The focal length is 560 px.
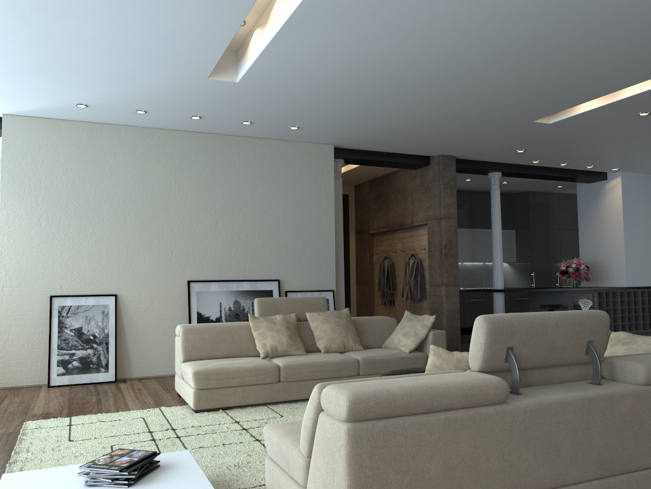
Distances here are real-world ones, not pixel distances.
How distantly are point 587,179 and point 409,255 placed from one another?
12.1 feet

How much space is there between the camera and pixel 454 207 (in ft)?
28.2

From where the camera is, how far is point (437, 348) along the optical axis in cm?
266

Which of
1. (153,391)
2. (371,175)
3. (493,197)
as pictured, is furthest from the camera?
(371,175)

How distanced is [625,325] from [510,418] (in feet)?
29.5

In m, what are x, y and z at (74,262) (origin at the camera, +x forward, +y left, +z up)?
(6.42, 2.86, -0.21)

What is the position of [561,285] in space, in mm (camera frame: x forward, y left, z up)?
(12364, -5166, -899)

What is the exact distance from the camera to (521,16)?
13.4 feet

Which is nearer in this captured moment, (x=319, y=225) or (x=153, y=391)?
(x=153, y=391)

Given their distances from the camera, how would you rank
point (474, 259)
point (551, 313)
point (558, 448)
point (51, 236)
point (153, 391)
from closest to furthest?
1. point (558, 448)
2. point (551, 313)
3. point (153, 391)
4. point (51, 236)
5. point (474, 259)

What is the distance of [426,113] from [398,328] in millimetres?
2451

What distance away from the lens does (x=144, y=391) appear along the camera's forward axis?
578 centimetres

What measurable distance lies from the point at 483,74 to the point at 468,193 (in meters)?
7.03

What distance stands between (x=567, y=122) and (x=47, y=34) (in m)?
5.69

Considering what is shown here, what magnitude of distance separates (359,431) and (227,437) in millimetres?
2208

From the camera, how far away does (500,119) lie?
22.0 feet

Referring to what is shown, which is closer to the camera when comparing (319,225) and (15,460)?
(15,460)

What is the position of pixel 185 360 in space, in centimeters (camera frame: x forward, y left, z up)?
(520, 129, -107)

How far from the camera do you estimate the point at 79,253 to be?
21.1 ft

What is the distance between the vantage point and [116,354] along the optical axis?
641 centimetres

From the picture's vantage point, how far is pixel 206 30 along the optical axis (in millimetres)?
4235

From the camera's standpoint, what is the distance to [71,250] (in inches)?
253

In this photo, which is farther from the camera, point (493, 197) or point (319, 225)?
point (493, 197)
